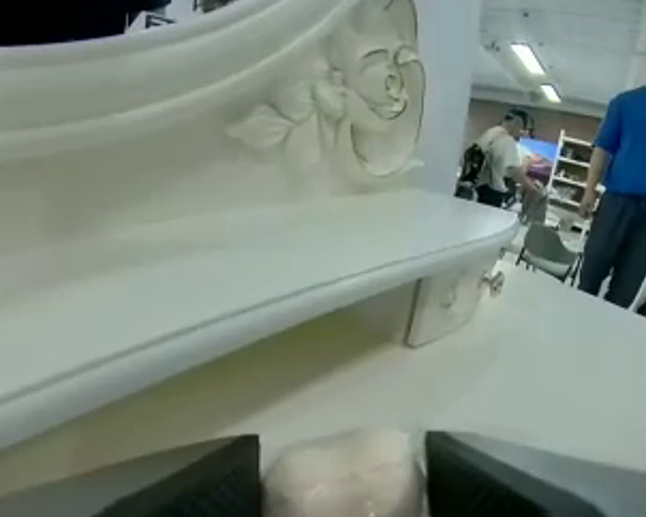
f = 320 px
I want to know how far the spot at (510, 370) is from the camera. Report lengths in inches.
The spot at (510, 370) sits about 8.5 inches away.
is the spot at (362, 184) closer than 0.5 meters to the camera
Yep.
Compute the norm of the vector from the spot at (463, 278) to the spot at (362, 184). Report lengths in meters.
roughly 0.128 meters
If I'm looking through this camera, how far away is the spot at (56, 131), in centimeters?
About 11.6 centimeters from the camera.
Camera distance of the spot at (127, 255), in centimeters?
I'd say 14.0 centimeters.
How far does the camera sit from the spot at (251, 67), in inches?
Depth: 6.9 inches.
